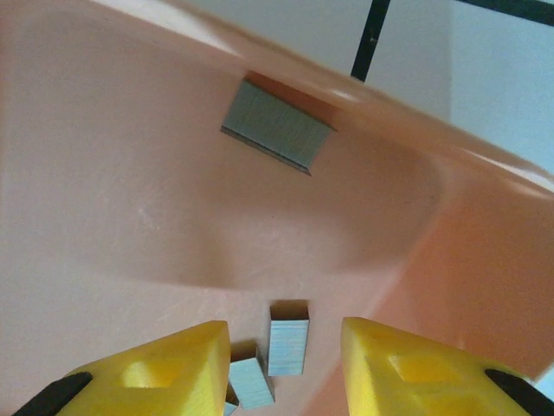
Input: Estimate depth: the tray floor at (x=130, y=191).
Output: Around 9.6cm.
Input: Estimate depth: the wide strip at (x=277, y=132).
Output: Around 8.7cm.
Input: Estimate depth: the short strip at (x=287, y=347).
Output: Around 12.0cm.
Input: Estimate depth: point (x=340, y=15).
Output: Around 7.8cm.
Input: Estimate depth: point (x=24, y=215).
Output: Around 10.0cm.
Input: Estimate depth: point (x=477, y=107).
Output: Around 8.8cm.
